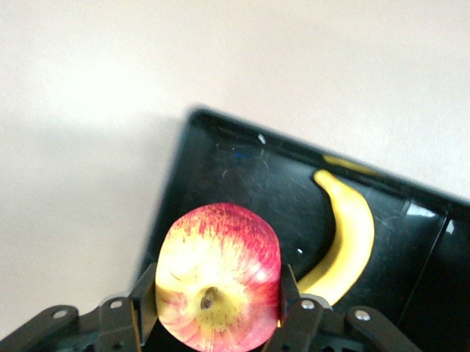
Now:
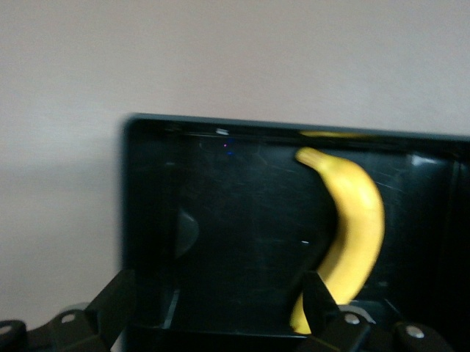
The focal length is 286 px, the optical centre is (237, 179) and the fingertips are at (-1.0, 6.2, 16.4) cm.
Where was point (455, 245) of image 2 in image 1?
[425, 287]
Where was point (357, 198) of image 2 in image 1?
[354, 224]
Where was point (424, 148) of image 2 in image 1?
[421, 198]
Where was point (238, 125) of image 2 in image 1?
[276, 138]
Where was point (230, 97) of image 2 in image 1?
[272, 111]
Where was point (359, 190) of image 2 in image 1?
[358, 218]
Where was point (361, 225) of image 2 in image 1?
[352, 248]
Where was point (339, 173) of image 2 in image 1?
[346, 200]
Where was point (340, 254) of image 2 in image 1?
[328, 267]
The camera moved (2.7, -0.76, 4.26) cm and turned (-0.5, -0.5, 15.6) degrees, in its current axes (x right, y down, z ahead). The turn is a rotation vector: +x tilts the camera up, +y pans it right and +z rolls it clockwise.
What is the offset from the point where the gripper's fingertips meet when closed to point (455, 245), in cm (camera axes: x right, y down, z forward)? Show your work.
Same point in image 1: (425, 287)
Lens distortion: small
Corrected for the turn = (425, 287) rotated by (0.5, 0.5, -15.6) degrees = (450, 230)
Disparity in y = 230 − 245 = -15 px
Pixels from centre = 230 − 179 = 51 px
Depth = (focal length × move down − pixels from centre × move ahead) ÷ disparity = (286 × (-0.76) − 51 × 4.26) ÷ (-15) = (-217.36 − 217.26) ÷ (-15) = -434.62 ÷ (-15) = 29.0 cm
Right of the camera ≈ 22.5 cm
Down from the camera ≈ 6.8 cm
Offset = (right, down, depth) − fingertips = (22.5, 6.8, 29.0) − (-1.0, 6.2, 16.4) = (23.5, 0.6, 12.6) cm
Between the fingers? no
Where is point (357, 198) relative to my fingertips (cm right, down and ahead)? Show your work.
Same point in image 1: (354, 224)
Lens distortion: small
Corrected for the turn = (354, 224) rotated by (0.5, 0.5, -15.6) degrees = (364, 188)
Disparity in y = 188 − 198 = -10 px
Pixels from centre = 188 − 179 = 9 px
Depth = (focal length × move down − pixels from centre × move ahead) ÷ disparity = (286 × (-0.76) − 9 × 4.26) ÷ (-10) = (-217.36 − 38.34) ÷ (-10) = -255.7 ÷ (-10) = 25.6 cm
Right of the camera = (x − centre x) × depth ÷ focal length = (357 − 237) × 25.6 ÷ 286 = 10.7 cm
Down from the camera = (y − centre y) × depth ÷ focal length = (198 − 179) × 25.6 ÷ 286 = 1.7 cm
Offset = (right, down, depth) − fingertips = (10.7, 1.7, 25.6) − (-1.0, 6.2, 16.4) = (11.7, -4.5, 9.2) cm
Between the fingers? no
